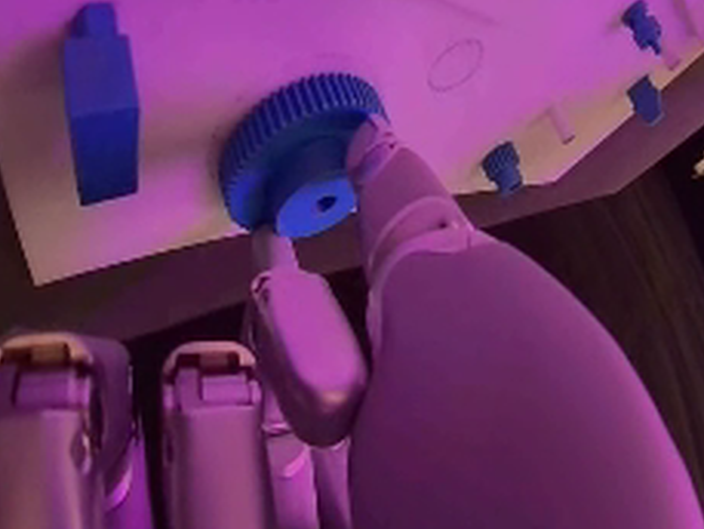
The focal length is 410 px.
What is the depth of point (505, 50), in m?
0.146
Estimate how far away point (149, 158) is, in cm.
10.4
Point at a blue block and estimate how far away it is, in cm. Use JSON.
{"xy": [102, 106], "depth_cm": 5.5}
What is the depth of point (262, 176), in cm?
12.1
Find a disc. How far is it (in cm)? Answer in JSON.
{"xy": [299, 155], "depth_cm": 11.8}
